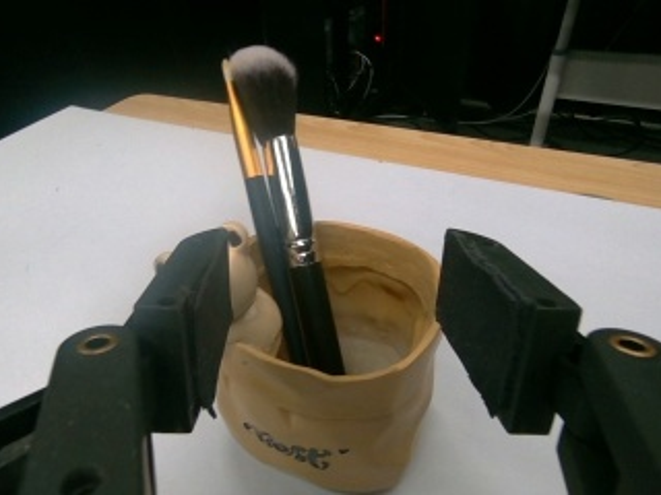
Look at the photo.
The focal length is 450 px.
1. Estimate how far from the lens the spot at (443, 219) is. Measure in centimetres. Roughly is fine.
around 30 centimetres
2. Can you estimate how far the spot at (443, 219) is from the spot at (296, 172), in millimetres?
around 163 millimetres
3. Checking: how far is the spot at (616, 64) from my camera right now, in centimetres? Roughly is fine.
around 135 centimetres
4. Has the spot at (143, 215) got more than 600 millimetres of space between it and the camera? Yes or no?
no
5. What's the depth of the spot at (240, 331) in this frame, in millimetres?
around 127 millimetres
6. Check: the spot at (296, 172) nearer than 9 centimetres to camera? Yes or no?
no
